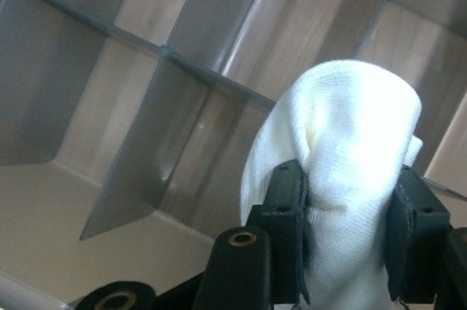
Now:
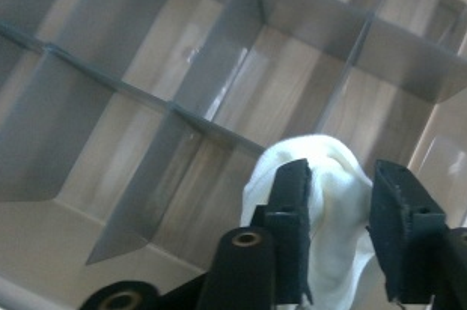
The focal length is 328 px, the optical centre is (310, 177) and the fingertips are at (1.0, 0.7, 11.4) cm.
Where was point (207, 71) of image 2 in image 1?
[208, 9]
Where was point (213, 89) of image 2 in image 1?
[217, 32]
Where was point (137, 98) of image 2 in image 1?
[133, 45]
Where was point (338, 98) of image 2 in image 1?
[367, 43]
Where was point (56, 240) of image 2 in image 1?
[49, 210]
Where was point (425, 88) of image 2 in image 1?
out of view
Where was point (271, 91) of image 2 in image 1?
[288, 34]
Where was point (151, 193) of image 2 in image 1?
[152, 156]
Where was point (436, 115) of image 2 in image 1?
out of view
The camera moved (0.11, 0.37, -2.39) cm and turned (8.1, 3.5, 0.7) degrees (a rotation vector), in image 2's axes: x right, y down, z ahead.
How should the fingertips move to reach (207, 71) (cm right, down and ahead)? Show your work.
Match in image 1: (208, 9)
Lens distortion: small
With the camera's turn undone = (208, 9) rotated by (-8.1, -3.5, -0.7) degrees = (191, 62)
Disparity in x = 191 - 207 = -16 px
Pixels from centre = 191 - 310 = -119 px
Depth = (focal length * move right - pixels from centre * move ahead) / disparity = (328 * 0.11 - (-119) * (-2.39)) / (-16) = (36.08 - 284.41) / (-16) = -248.33 / (-16) = 15.5 cm
Right of the camera = (x - centre x) * depth / focal length = (207 - 310) * 15.5 / 328 = -4.9 cm
Down from the camera = (y - centre y) * depth / focal length = (71 - 177) * 15.5 / 328 = -5.0 cm
From the fingertips = (right, down, depth) - fingertips = (-4.9, -5.0, 15.5) - (1.0, 0.7, 11.4) = (-5.9, -5.7, 4.1) cm
Between the fingers? no
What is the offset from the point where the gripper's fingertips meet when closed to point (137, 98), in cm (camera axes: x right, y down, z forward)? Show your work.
Match in image 1: (133, 45)
Lens distortion: small
With the camera's turn undone = (133, 45) rotated by (-8.1, -3.5, -0.7) degrees = (114, 95)
Disparity in x = 114 - 137 = -23 px
Pixels from centre = 114 - 310 = -196 px
Depth = (focal length * move right - pixels from centre * move ahead) / disparity = (328 * 0.11 - (-196) * (-2.39)) / (-23) = (36.08 - 468.44) / (-23) = -432.36 / (-23) = 18.8 cm
Right of the camera = (x - centre x) * depth / focal length = (137 - 310) * 18.8 / 328 = -9.9 cm
Down from the camera = (y - centre y) * depth / focal length = (98 - 177) * 18.8 / 328 = -4.5 cm
From the fingertips = (right, down, depth) - fingertips = (-9.9, -4.5, 18.8) - (1.0, 0.7, 11.4) = (-10.9, -5.2, 7.4) cm
Between the fingers? no
